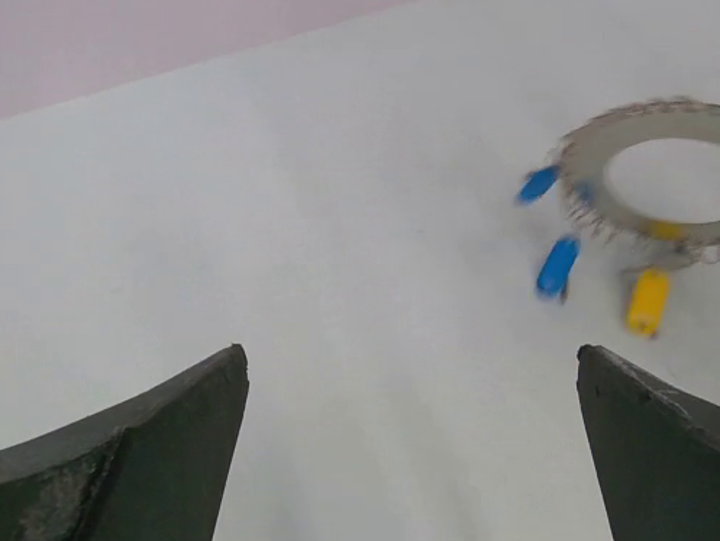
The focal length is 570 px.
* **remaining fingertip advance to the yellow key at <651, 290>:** 17.5 centimetres
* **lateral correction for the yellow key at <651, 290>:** right
